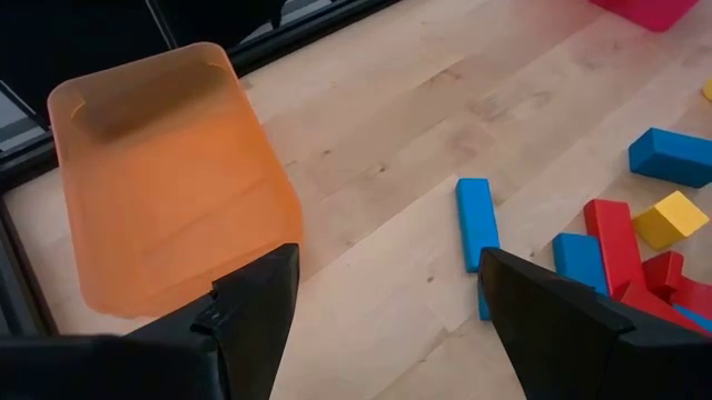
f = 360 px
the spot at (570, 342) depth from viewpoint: 69 mm.
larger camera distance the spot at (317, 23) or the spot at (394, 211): The spot at (317, 23).
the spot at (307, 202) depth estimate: 296 mm.
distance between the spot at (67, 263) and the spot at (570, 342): 328 mm.
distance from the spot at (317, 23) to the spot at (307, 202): 203 mm.
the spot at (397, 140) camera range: 328 mm.
